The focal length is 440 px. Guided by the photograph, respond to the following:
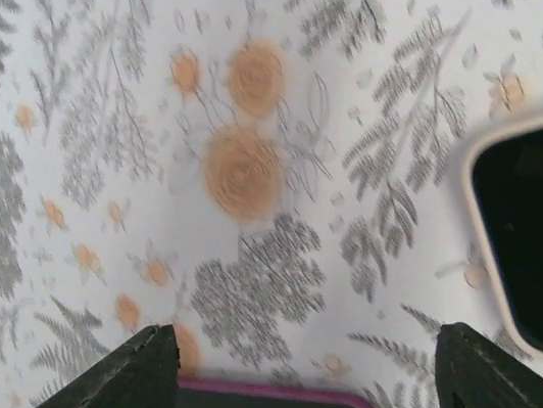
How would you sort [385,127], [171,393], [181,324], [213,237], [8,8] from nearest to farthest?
1. [171,393]
2. [385,127]
3. [213,237]
4. [181,324]
5. [8,8]

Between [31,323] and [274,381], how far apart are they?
0.641ft

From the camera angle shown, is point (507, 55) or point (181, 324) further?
point (181, 324)

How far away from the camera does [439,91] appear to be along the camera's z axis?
0.148 m

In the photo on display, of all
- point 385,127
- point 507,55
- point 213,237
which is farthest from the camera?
point 213,237

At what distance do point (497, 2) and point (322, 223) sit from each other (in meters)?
0.100

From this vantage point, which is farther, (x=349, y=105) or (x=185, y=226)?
(x=185, y=226)

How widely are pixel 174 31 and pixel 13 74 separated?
13.3 centimetres

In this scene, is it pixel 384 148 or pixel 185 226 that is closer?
pixel 384 148

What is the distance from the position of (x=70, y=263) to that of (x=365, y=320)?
7.42 inches

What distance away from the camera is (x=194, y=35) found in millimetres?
198

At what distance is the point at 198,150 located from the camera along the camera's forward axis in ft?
0.683

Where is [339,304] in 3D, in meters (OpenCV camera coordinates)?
(0.028, 0.041, 0.183)

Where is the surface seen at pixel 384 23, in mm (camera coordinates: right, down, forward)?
(40, -65, 153)

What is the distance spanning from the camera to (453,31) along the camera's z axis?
14.2 cm

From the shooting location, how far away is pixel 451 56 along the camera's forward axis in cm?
14.4

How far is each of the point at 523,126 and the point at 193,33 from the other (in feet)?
0.466

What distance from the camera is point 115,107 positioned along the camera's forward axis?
0.232 metres

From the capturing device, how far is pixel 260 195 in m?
0.194

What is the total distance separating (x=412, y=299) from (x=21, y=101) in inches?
9.96

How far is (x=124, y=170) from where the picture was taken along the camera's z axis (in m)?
0.237

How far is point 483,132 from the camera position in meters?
0.143

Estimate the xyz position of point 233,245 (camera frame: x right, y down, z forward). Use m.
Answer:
(-0.017, 0.019, 0.208)
